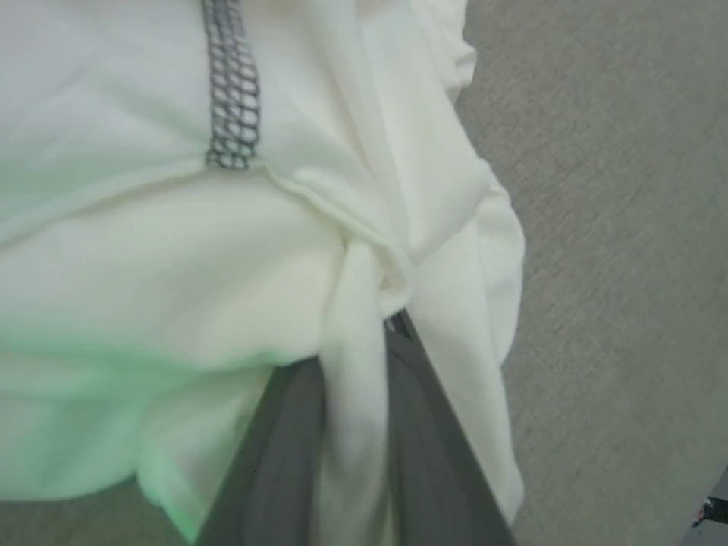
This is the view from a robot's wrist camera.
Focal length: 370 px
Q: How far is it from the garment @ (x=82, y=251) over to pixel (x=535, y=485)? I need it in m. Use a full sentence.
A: In the real scene, the garment @ (x=82, y=251) and pixel (x=535, y=485) are separated by 0.149 m, point to point.
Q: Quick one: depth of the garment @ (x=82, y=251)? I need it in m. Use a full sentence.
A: The distance from the camera to the garment @ (x=82, y=251) is 0.073 m.
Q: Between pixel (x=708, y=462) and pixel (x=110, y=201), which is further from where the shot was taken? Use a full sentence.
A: Comparing pixel (x=708, y=462) and pixel (x=110, y=201), the more distant object is pixel (x=708, y=462).
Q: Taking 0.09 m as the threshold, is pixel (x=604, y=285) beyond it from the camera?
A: Yes.
